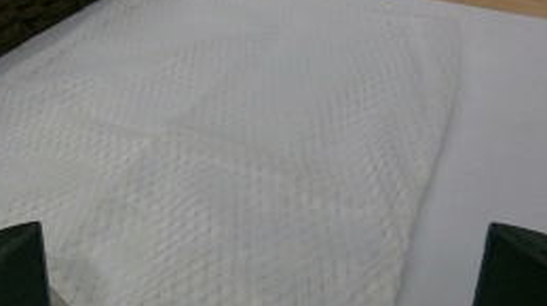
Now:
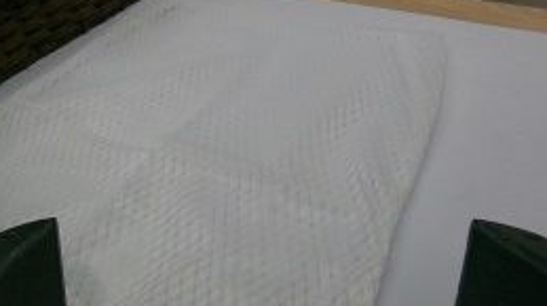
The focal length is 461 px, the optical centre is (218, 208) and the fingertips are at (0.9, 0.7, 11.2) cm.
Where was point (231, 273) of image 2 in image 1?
[242, 268]
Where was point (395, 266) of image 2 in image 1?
[416, 262]
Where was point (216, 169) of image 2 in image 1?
[224, 157]
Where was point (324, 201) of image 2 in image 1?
[338, 192]
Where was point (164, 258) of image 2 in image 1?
[170, 251]
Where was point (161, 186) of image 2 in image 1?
[166, 174]
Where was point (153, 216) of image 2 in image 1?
[157, 205]
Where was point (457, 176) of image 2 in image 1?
[475, 167]
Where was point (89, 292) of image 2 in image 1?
[91, 286]
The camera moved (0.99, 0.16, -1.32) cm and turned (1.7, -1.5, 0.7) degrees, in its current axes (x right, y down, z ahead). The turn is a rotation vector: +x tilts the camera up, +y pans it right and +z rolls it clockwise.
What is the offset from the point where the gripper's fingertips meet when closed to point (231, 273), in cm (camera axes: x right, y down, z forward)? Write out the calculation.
Same point in image 1: (242, 268)
Lens distortion: small
Corrected for the turn = (242, 268) rotated by (-1.7, 1.5, -0.7) degrees = (255, 282)
Parallax in x = 255 − 231 = 24 px
Pixels from centre = 255 − 218 = 37 px
Depth = (focal length × move right − pixels from centre × move ahead) / parallax = (461 × 0.99 − 37 × (-1.32)) / 24 = (456.39 − (-48.84)) / 24 = 505.23 / 24 = 21.1 cm
Right of the camera = (x − centre x) × depth / focal length = (231 − 218) × 21.1 / 461 = 0.6 cm
Down from the camera = (y − centre y) × depth / focal length = (273 − 208) × 21.1 / 461 = 3.0 cm
From the fingertips = (right, down, depth) − fingertips = (0.6, 3.0, 21.1) − (0.9, 0.7, 11.2) = (-0.3, 2.3, 9.9) cm
Between the fingers? no
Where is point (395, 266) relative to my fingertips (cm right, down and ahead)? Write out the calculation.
Same point in image 1: (416, 262)
Lens distortion: small
Corrected for the turn = (416, 262) rotated by (-1.7, 1.5, -0.7) degrees = (432, 274)
Parallax in x = 432 − 395 = 37 px
Pixels from centre = 432 − 218 = 214 px
Depth = (focal length × move right − pixels from centre × move ahead) / parallax = (461 × 0.99 − 214 × (-1.32)) / 37 = (456.39 − (-282.48)) / 37 = 738.87 / 37 = 20.0 cm
Right of the camera = (x − centre x) × depth / focal length = (395 − 218) × 20.0 / 461 = 7.7 cm
Down from the camera = (y − centre y) × depth / focal length = (266 − 208) × 20.0 / 461 = 2.5 cm
From the fingertips = (right, down, depth) − fingertips = (7.7, 2.5, 20.0) − (0.9, 0.7, 11.2) = (6.8, 1.8, 8.8) cm
Between the fingers? no
